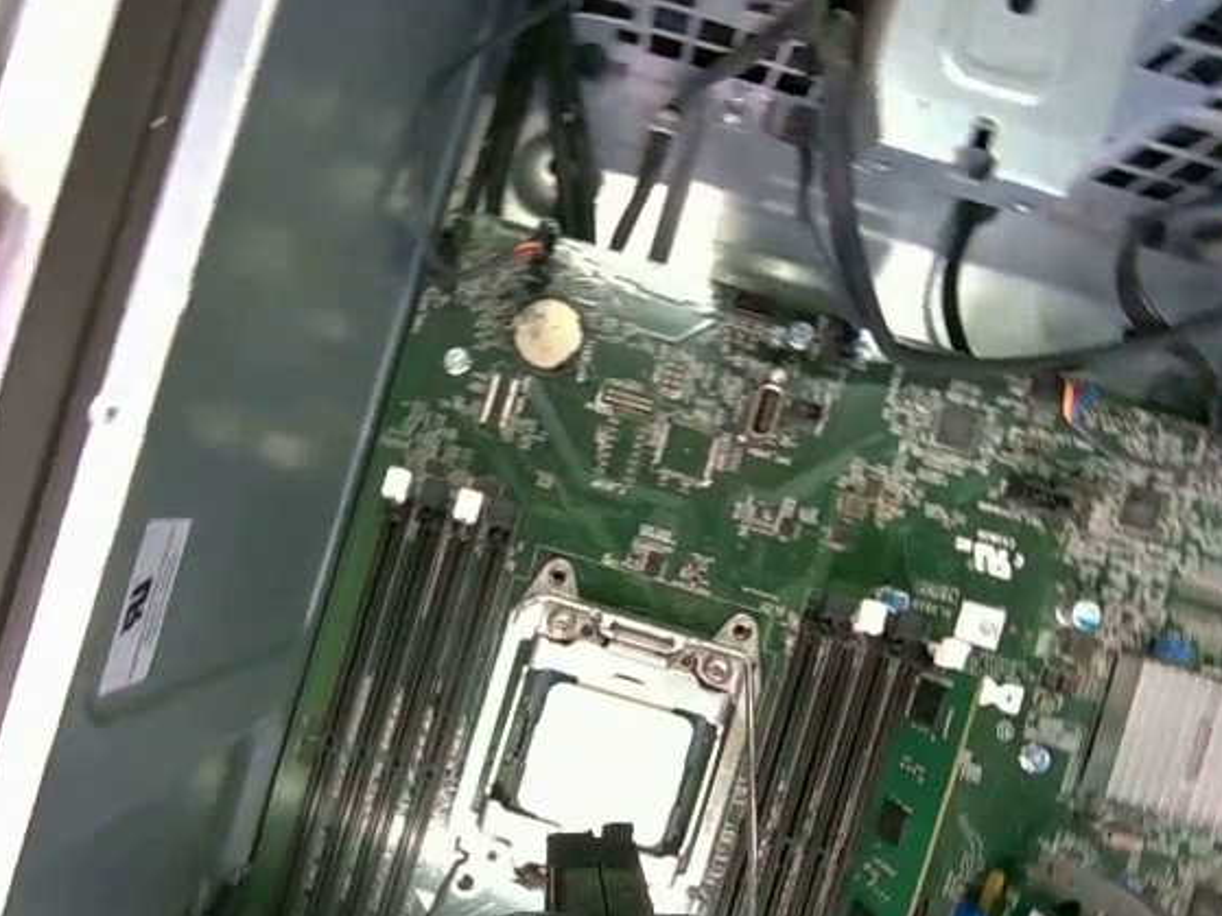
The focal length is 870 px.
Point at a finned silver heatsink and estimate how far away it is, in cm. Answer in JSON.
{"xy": [1168, 759], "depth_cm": 24.0}
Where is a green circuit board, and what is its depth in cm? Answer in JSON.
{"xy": [720, 464], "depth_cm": 25.4}
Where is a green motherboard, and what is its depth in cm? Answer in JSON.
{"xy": [945, 560], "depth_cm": 25.2}
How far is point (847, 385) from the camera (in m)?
0.254
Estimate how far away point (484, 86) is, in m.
0.265
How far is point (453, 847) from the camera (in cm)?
25.1
